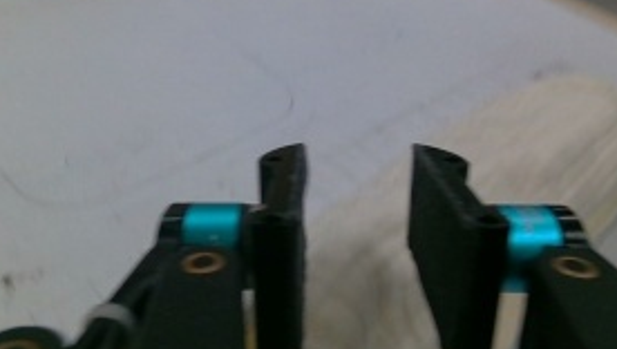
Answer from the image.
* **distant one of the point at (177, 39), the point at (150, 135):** the point at (177, 39)
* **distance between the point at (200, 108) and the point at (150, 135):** 0.032 meters
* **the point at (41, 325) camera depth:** 0.156 meters
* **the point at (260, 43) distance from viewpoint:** 0.307 meters
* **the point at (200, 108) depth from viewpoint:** 0.249 meters
